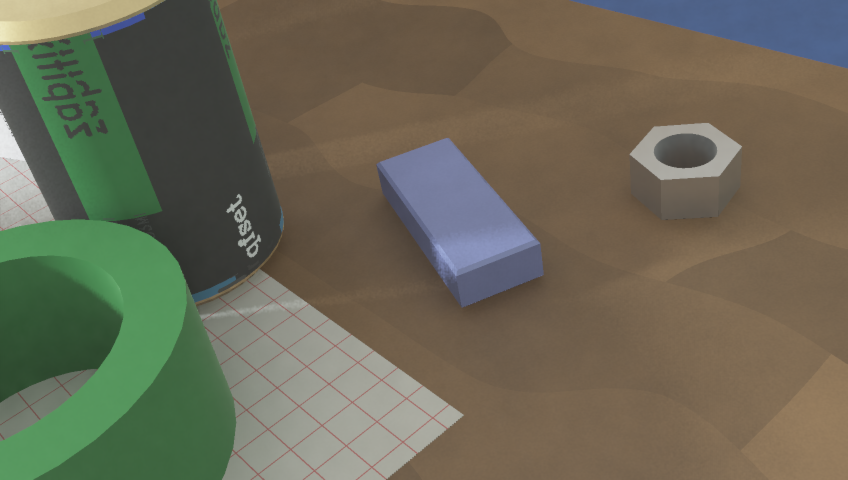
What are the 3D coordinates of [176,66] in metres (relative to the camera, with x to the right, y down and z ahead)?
(-0.072, -0.051, 0.289)

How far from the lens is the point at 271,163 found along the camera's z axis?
0.402 meters

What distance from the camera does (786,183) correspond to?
33.9cm

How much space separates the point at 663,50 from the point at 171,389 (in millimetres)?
268

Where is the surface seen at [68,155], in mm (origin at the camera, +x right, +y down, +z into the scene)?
(-106, -25, 294)

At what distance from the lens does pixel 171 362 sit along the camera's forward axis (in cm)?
24.9

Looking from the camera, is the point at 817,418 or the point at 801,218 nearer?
the point at 817,418

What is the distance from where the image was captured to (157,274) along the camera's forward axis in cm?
27.5

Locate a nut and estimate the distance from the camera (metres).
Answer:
[685,184], 0.324 metres

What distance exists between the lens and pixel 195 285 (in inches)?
12.90

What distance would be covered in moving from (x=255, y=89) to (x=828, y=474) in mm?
301

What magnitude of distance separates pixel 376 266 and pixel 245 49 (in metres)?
0.194

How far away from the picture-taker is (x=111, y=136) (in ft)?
0.949

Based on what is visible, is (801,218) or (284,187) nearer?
(801,218)

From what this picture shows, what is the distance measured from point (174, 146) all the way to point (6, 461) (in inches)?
4.26

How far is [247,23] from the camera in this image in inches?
20.12

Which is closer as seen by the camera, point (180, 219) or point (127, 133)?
point (127, 133)

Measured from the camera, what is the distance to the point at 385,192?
1.198ft
